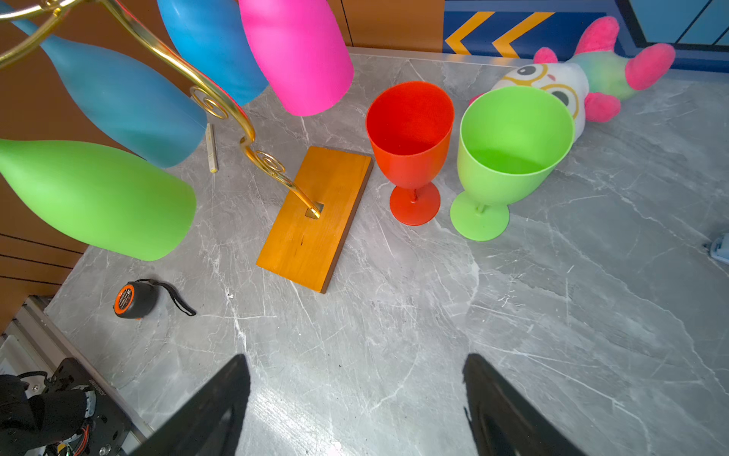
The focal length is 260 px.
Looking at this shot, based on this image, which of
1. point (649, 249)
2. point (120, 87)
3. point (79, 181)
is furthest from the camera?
point (649, 249)

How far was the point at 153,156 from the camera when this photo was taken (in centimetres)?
27.1

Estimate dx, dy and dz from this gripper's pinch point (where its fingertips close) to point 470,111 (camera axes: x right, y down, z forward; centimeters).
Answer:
(10.4, -14.2, 13.5)

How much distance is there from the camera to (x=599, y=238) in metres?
0.308

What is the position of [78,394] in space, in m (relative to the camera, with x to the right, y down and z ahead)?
(-0.428, 0.251, 0.394)

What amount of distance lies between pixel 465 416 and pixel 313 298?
0.745ft

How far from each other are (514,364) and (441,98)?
0.281 m

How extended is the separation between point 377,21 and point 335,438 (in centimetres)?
65.4

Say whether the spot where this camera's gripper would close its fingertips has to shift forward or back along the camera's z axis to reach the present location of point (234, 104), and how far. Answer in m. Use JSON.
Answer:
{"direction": "forward", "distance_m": 0.110}

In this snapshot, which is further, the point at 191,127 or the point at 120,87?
the point at 191,127

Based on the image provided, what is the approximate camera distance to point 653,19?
346mm

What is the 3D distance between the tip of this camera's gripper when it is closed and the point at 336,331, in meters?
0.272

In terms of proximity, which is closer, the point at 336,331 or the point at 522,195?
the point at 522,195

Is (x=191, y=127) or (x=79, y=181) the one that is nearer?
(x=79, y=181)

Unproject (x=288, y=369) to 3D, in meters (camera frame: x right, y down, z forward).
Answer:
(-0.092, 0.190, 0.349)

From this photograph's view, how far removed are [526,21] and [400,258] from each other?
0.408 meters

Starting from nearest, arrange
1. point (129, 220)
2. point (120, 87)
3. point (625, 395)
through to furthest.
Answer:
point (129, 220) → point (120, 87) → point (625, 395)

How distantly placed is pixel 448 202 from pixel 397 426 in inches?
10.78

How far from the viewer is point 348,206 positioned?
1.282 feet

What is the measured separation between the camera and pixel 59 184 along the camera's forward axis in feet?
0.572

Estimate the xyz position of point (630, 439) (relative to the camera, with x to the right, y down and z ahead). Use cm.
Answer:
(26.2, 19.5, 24.4)

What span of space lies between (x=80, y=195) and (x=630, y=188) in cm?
55.6

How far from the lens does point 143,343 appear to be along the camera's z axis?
425mm

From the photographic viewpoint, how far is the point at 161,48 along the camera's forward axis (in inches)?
6.81

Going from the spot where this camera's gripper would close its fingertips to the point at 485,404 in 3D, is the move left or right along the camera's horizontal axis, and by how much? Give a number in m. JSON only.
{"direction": "right", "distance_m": 0.041}

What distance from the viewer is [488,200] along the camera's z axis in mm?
245

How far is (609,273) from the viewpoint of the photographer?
294 mm
